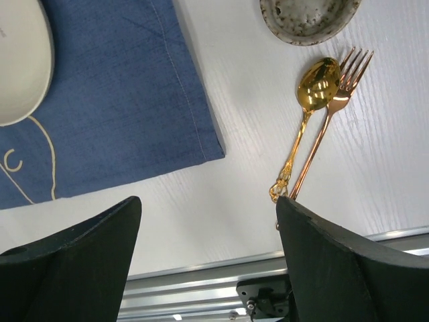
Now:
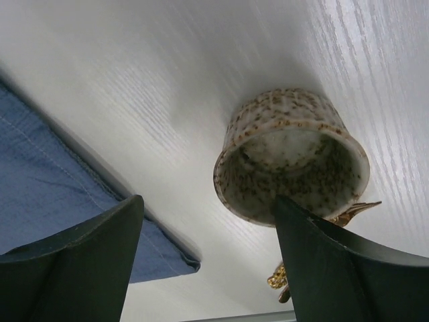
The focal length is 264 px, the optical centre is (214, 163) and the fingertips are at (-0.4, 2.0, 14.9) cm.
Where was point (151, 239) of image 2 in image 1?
[193, 108]
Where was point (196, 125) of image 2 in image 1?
out of view
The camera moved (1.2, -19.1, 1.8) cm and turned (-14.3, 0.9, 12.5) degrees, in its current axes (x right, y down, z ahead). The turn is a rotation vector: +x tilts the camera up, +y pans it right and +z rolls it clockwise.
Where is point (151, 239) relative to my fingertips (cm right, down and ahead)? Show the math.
Match in image 1: (193, 108)
Lens distortion: small
Corrected for the turn = (193, 108) rotated by (14.3, -0.9, -12.5) degrees = (167, 41)
Shift in y = 41 - 239 = -198 px
Pixels from centre = 41 - 163 = -122 px
Depth = (focal length * move down - pixels from centre * move ahead) / shift = (264 * (-19.1) - (-122) * 1.8) / (-198) = (-5042.4 - (-219.6)) / (-198) = -4822.8 / (-198) = 24.4 cm
Right of the camera = (x - centre x) * depth / focal length = (151 - 214) * 24.4 / 264 = -5.8 cm
Down from the camera = (y - centre y) * depth / focal length = (239 - 163) * 24.4 / 264 = 7.0 cm
From the fingertips = (right, down, depth) - fingertips = (-5.8, 7.0, 24.4) - (-0.4, 2.0, 14.9) = (-5.4, 5.0, 9.5) cm
Would closing now pinch that exact spot? no
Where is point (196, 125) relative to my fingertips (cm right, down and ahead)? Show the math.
Match in image 1: out of view, so can't triangulate
Depth by eye ≈ 15.5 cm
Right of the camera = (x - centre x) * depth / focal length = (196 - 214) * 15.5 / 264 = -1.1 cm
Down from the camera = (y - centre y) * depth / focal length = (125 - 163) * 15.5 / 264 = -2.2 cm
From the fingertips = (right, down, depth) - fingertips = (-1.1, -2.2, 15.5) - (-0.4, 2.0, 14.9) = (-0.7, -4.2, 0.6) cm
Would closing now pinch that exact spot? no
